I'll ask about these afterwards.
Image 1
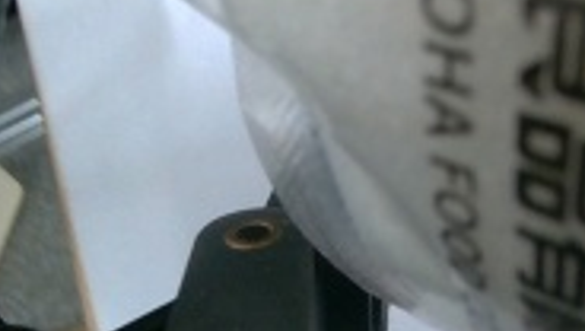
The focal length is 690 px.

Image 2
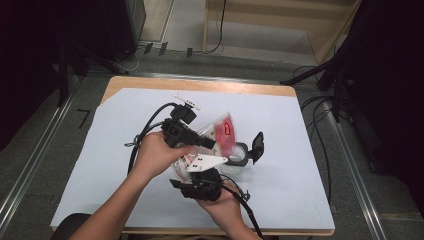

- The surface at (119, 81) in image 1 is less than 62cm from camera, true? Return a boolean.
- true
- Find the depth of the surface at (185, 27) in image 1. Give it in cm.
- 27.9cm or so.
